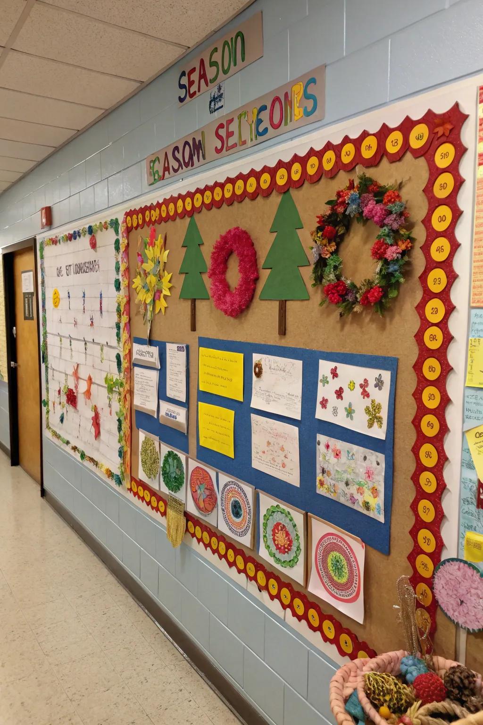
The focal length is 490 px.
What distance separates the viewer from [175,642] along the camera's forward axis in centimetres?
232

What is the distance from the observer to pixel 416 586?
1.21m

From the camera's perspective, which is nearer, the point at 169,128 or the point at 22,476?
the point at 169,128

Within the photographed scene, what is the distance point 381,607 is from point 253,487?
59cm

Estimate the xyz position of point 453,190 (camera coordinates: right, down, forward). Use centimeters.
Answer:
(46, -37, 107)

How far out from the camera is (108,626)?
8.11 feet

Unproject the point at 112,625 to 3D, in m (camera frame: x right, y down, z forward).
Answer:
(-0.65, 1.33, 2.48)

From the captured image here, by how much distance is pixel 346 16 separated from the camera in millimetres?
1302

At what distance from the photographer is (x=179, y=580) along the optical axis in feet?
7.46

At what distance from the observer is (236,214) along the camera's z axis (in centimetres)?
174

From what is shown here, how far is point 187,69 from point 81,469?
2.50m

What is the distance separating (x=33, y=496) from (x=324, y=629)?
340 centimetres

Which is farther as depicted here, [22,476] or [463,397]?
[22,476]

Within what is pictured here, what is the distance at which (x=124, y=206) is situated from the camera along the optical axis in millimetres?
2521

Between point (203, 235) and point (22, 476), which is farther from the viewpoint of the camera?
point (22, 476)

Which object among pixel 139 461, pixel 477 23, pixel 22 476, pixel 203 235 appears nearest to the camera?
pixel 477 23

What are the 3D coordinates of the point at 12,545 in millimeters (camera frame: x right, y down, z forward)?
(-1551, 1241, 3332)

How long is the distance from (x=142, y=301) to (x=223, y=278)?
0.72m

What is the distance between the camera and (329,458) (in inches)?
56.4

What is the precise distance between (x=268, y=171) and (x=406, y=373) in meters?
0.81

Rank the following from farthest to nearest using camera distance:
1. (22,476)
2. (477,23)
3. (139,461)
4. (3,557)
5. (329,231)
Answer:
1. (22,476)
2. (3,557)
3. (139,461)
4. (329,231)
5. (477,23)

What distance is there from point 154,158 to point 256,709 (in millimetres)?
2298

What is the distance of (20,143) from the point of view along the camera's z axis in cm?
329
